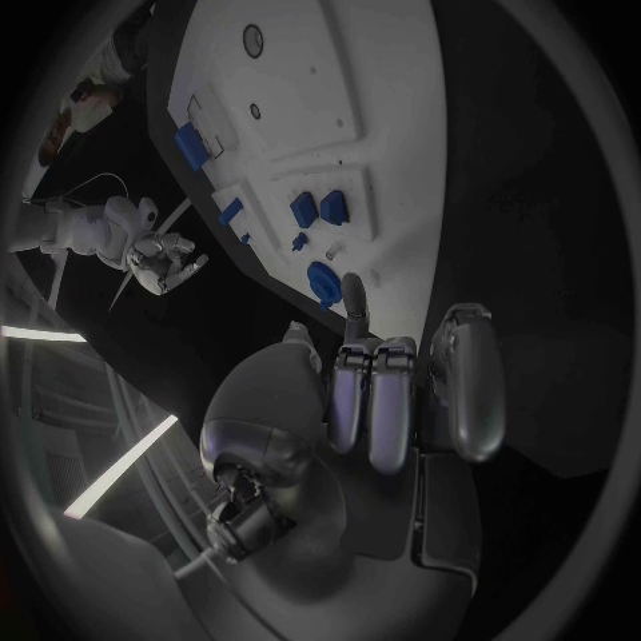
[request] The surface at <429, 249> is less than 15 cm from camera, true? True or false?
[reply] true
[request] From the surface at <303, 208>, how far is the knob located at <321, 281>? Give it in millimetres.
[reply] The distance from the surface at <303, 208> to the knob located at <321, 281> is 105 mm.
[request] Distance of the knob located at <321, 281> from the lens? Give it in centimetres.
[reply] Along the camera's viewing axis, the knob located at <321, 281> is 24.6 cm out.
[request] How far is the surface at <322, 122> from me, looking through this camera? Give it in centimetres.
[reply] The surface at <322, 122> has a depth from the camera of 9.0 cm.
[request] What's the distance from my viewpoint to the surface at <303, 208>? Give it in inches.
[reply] From the viewpoint of this photo, the surface at <303, 208> is 5.9 in away.
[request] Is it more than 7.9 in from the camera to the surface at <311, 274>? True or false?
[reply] true
